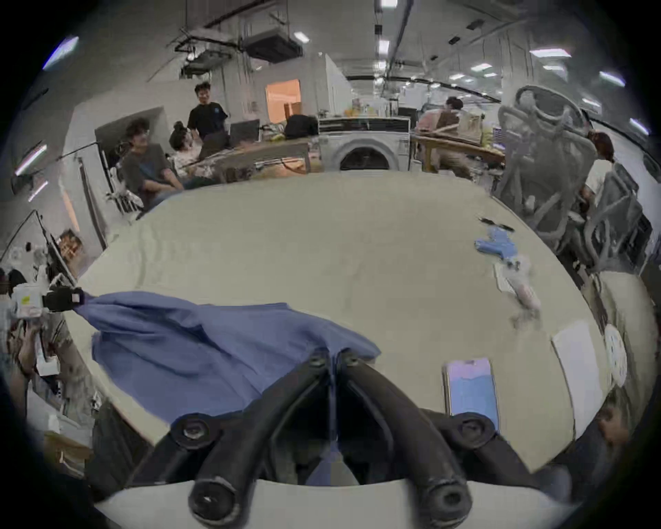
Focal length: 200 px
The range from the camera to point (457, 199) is 59.7 cm.
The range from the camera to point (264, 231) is 49.9 cm.
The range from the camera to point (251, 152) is 105.6 cm.
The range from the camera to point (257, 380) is 17.6 cm.
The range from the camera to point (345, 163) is 123.0 cm.
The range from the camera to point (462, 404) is 15.8 cm.
